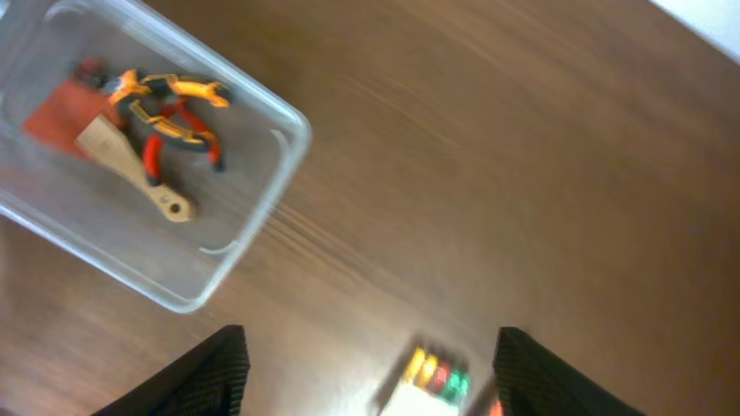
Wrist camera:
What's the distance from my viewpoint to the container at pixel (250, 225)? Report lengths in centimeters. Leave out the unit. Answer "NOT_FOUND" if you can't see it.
39.1
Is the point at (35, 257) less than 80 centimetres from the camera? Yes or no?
Yes
